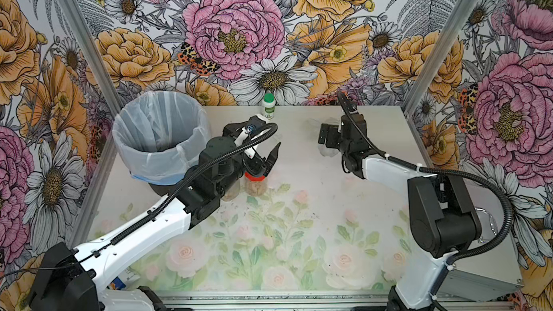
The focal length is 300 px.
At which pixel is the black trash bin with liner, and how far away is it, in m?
(159, 136), 0.982 m
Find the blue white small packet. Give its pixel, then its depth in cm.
(116, 284), 78.7 cm
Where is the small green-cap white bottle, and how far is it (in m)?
(269, 99), 1.149 m
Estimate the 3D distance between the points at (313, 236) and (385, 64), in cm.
67.9
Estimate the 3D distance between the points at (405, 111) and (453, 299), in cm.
70.7
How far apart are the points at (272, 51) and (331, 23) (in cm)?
21.5
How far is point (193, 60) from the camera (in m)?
1.100
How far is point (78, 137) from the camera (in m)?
0.995
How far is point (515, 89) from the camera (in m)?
0.778
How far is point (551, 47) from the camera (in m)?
0.682
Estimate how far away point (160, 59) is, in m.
1.096
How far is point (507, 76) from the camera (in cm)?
80.2
